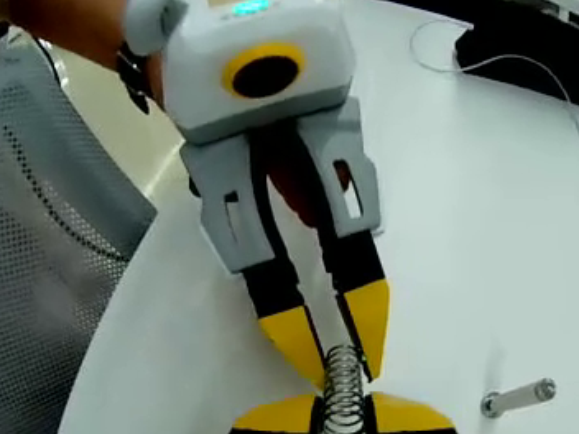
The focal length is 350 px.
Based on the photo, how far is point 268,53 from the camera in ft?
0.33

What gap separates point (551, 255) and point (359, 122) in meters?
0.20

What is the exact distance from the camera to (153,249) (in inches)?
9.25

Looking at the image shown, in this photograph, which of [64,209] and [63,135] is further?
[64,209]

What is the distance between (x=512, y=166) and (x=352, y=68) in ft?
0.78

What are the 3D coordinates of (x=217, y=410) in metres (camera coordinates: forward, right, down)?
(0.171, -0.044, 0.107)

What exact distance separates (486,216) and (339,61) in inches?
7.71

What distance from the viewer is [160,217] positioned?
0.25 m

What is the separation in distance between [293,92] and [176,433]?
18.5 centimetres

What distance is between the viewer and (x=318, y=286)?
21.6 cm

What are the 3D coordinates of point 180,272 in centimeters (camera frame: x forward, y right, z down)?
(22.4, -7.5, 3.6)

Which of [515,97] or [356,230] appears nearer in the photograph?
[356,230]

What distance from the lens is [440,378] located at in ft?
0.57

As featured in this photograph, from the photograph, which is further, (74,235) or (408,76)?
(408,76)

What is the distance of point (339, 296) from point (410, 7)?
1.945 feet

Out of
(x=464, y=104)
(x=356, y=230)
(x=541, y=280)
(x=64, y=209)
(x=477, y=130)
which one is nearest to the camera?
(x=356, y=230)

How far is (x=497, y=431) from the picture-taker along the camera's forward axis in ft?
0.49

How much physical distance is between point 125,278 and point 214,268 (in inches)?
2.61

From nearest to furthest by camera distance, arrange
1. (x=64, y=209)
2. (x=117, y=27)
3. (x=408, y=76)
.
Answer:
1. (x=117, y=27)
2. (x=64, y=209)
3. (x=408, y=76)

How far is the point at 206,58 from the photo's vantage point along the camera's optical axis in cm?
9.7

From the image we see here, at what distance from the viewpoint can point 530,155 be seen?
11.35 inches

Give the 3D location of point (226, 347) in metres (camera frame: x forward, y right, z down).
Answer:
(0.194, -0.039, 0.076)

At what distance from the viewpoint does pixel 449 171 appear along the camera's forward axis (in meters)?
0.27
